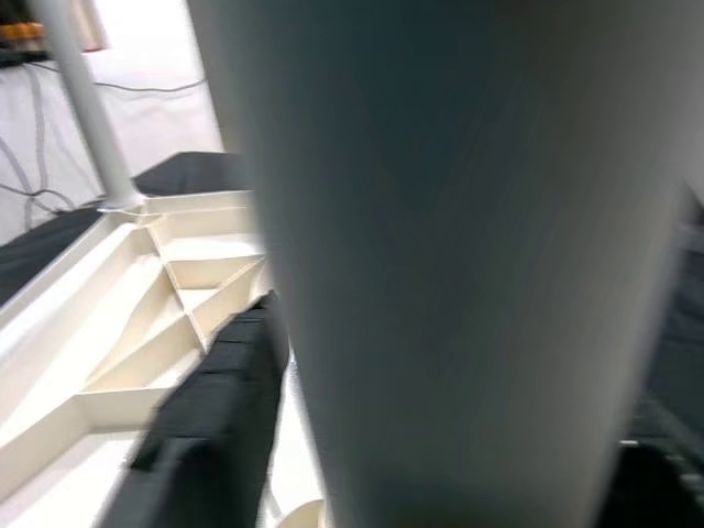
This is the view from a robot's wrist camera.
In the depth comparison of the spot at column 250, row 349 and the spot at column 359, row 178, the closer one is the spot at column 359, row 178.
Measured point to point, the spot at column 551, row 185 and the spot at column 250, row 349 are 0.054 m apart.
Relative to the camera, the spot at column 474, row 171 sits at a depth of 0.041 m.
